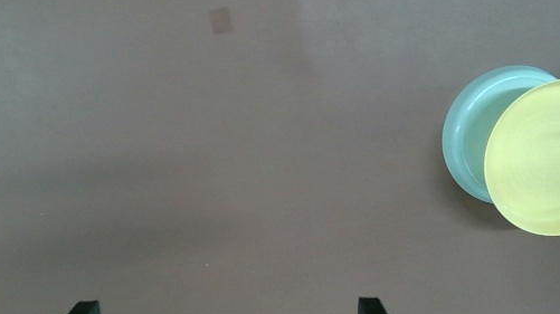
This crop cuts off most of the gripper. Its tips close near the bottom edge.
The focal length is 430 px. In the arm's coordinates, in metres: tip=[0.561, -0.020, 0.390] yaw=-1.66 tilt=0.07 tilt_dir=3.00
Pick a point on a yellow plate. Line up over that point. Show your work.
Yellow plate: pixel (549, 150)
Going straight down, the gripper lands at: (251, 143)
Offset right in the image ~ 0.315 m
Offset up in the image ~ 0.004 m
Image right, in the arm's axes = (cos(yaw), sin(yaw)) = (cos(-1.66), sin(-1.66)) = (-0.089, -0.996)
Image up, in the arm's axes = (-sin(yaw), cos(yaw)) = (0.996, -0.089)
Move = offset right * image right + offset up * image up = 0.315 * (-0.089, -0.996) + 0.004 * (0.996, -0.089) = (-0.024, -0.314) m
Target = tip + move = (0.561, -0.020) + (-0.024, -0.314) = (0.537, -0.334) m
Distance to move = sqrt((-0.024)**2 + (-0.314)**2) = 0.315 m
Lined up already (within 0.02 m)? 0.315 >= 0.02, so no
